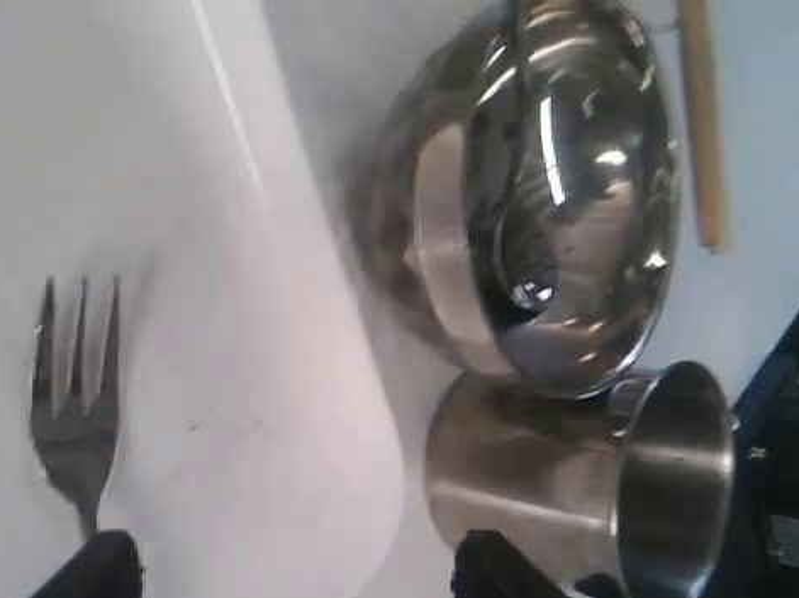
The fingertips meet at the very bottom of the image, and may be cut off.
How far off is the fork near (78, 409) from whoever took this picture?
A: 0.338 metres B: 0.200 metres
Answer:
B
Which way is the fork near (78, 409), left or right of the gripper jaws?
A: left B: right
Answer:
A
